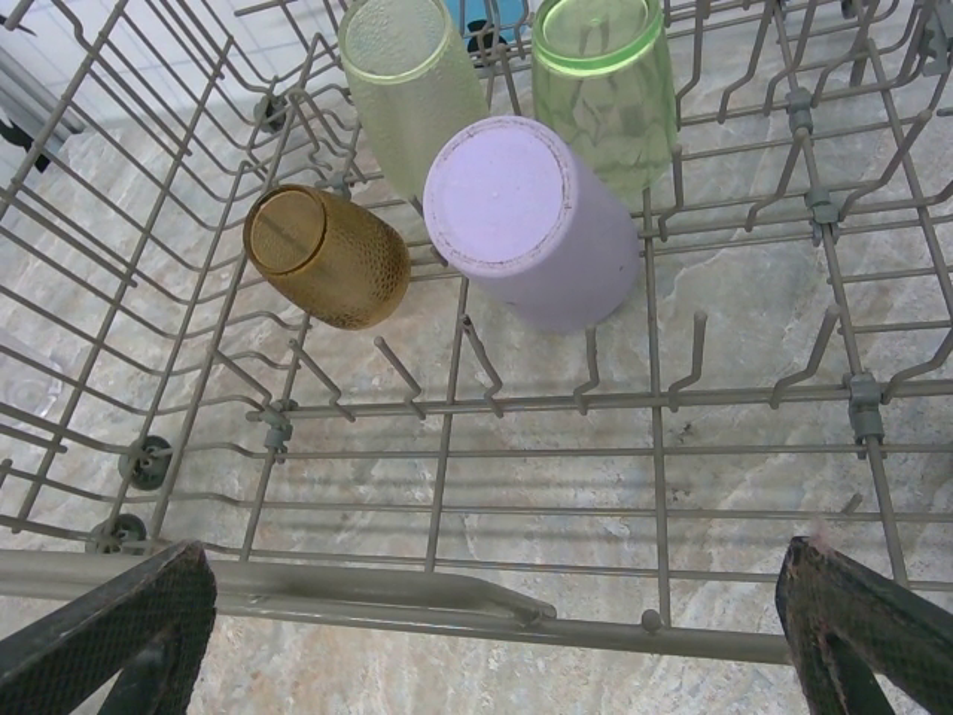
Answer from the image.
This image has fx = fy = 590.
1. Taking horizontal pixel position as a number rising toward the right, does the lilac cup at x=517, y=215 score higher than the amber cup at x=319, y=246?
yes
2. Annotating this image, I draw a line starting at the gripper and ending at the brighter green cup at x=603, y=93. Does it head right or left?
right
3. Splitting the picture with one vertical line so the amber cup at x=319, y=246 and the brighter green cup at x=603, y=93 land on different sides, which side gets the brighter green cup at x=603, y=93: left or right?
right
